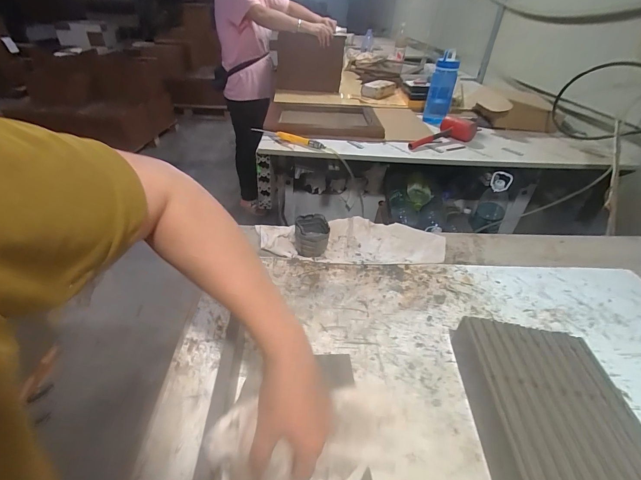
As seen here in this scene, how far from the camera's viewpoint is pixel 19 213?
0.170m

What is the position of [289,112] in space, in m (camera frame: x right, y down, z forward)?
(-0.157, -0.636, 1.587)

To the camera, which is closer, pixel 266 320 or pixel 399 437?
pixel 266 320

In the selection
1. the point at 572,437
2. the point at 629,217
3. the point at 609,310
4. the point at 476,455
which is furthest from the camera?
the point at 629,217

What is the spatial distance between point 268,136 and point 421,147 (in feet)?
1.918

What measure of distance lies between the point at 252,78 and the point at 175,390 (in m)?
2.120

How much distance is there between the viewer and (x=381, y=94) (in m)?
1.741

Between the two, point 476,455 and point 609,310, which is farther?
point 609,310

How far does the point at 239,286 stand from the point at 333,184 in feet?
4.442

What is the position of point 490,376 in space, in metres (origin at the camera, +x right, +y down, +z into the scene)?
(0.203, 0.162, 0.395)

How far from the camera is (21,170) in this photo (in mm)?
173

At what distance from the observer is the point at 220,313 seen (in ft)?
1.670

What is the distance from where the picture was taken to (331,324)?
1.668 feet

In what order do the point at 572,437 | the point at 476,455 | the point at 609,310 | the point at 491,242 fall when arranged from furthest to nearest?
the point at 491,242
the point at 609,310
the point at 476,455
the point at 572,437

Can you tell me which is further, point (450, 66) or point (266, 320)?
point (450, 66)

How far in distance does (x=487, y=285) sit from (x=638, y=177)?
1.076m

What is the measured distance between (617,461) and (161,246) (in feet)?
1.591

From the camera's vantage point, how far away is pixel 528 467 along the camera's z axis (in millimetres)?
318

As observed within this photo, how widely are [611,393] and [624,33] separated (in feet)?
4.672

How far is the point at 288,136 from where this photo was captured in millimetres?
1198

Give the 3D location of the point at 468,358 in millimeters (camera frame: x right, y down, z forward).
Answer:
(211, 169, 474)

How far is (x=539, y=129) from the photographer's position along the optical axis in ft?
4.538

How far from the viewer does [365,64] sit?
2.205 meters
